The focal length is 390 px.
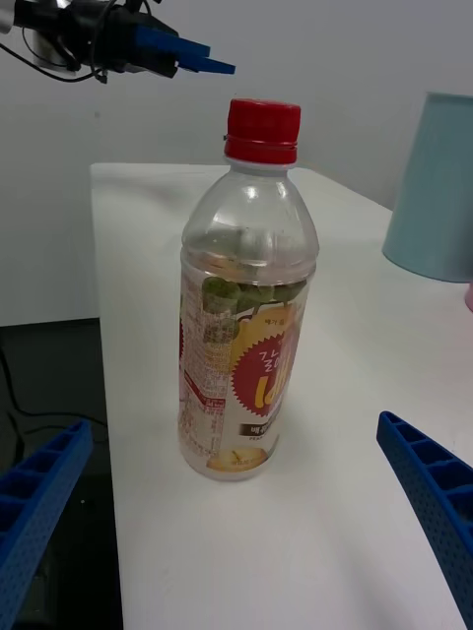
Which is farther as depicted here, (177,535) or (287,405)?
(287,405)

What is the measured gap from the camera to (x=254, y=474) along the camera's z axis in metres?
0.246

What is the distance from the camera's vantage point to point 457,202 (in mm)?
481

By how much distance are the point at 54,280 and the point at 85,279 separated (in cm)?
11.9

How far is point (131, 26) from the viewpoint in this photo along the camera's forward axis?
53.2 cm

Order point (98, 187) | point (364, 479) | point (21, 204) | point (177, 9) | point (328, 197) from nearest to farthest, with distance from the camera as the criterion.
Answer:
point (364, 479), point (98, 187), point (328, 197), point (177, 9), point (21, 204)

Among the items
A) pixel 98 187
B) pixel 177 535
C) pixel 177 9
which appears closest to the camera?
pixel 177 535

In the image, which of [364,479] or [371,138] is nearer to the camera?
[364,479]

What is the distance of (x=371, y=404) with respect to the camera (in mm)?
314

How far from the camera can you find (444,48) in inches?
60.55

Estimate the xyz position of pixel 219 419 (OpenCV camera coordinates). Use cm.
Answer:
(-0.7, 5.7, 21.7)

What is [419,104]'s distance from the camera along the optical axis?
1639 mm

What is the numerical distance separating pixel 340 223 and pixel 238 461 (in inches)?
22.75

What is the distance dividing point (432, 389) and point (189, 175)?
2.452ft

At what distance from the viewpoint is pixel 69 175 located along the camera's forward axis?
1384 millimetres

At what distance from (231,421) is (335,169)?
170.7 cm

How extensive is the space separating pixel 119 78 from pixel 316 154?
2.703ft

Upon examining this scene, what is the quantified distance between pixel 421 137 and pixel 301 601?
1.758ft

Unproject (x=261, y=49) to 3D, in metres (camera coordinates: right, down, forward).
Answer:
(0.103, -0.950, 1.351)

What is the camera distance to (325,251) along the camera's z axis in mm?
585

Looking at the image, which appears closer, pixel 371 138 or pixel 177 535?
pixel 177 535

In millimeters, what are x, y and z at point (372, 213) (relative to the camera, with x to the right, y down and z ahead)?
(287, -215, 788)

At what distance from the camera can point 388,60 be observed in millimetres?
1501
